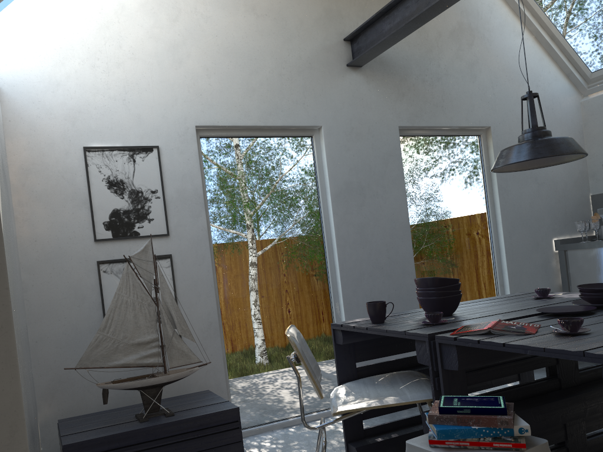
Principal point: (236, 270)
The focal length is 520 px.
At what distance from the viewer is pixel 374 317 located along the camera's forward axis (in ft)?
8.76

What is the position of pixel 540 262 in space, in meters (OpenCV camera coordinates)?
(2.69, -0.06, 4.57)

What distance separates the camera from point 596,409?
2322 millimetres

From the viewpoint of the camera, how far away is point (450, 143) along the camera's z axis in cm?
433

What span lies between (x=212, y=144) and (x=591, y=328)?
2465mm

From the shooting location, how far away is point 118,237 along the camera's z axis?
10.5 ft

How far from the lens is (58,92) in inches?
122

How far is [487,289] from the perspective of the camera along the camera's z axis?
14.5 ft

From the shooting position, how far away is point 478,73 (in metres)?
4.38

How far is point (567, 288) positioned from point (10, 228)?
4.60 meters

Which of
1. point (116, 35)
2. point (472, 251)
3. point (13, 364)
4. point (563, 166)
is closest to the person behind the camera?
point (13, 364)

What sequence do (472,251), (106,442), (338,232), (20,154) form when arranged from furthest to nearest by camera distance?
(472,251) → (338,232) → (20,154) → (106,442)

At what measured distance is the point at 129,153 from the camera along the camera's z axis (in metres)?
3.25

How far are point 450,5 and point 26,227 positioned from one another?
2.85 meters

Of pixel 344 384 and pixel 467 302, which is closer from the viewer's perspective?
pixel 344 384

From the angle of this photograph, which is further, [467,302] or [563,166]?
[563,166]

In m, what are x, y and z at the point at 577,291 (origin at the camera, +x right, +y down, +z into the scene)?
(2.97, 0.19, 4.51)

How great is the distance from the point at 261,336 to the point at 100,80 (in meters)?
1.98

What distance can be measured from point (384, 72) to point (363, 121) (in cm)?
47

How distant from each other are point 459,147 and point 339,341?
97.7 inches

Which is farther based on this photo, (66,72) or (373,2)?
(373,2)

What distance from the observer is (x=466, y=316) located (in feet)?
8.43

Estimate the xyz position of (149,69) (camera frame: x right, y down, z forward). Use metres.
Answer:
(-0.56, -1.29, 3.32)
